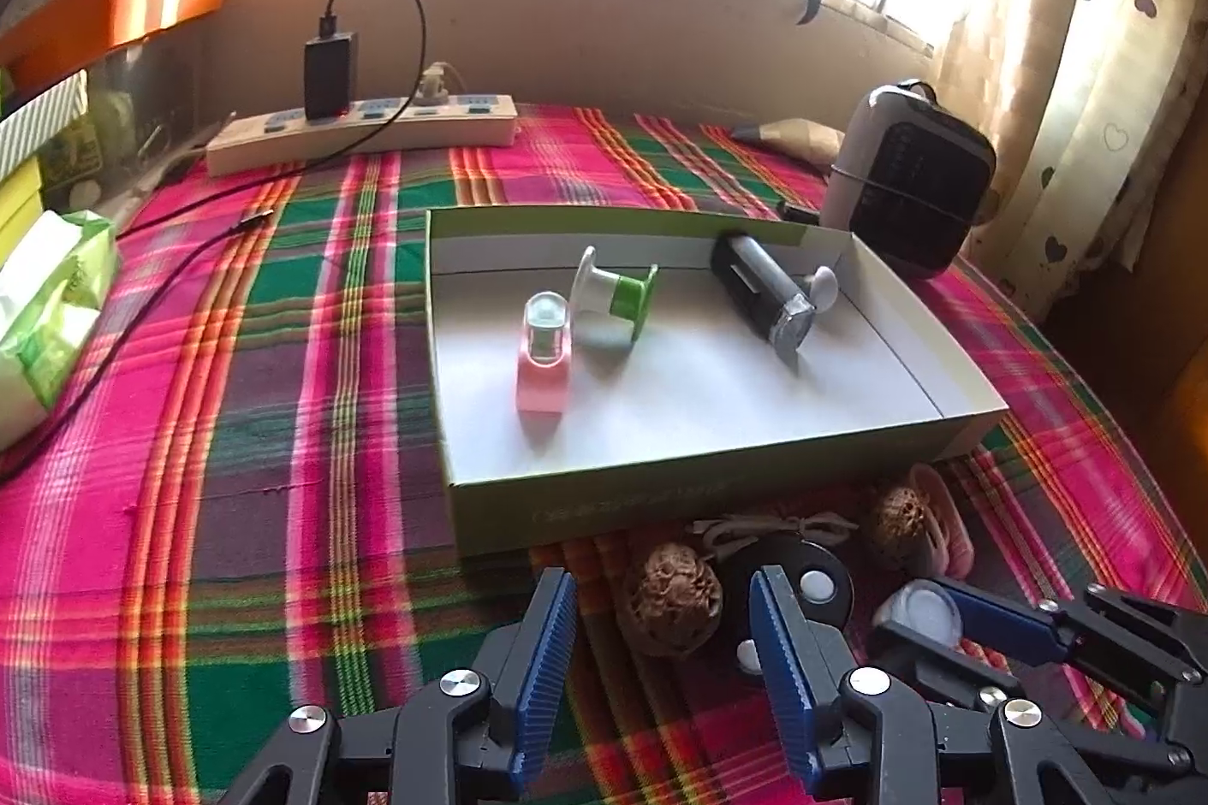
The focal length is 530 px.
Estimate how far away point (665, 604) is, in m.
0.124
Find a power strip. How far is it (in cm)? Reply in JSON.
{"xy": [468, 121], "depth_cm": 31.9}
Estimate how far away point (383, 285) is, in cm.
20.8
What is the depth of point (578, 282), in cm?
19.3
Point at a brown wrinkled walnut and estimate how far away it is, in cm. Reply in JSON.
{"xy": [672, 596], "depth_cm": 12.4}
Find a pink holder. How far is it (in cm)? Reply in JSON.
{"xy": [544, 349], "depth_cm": 17.6}
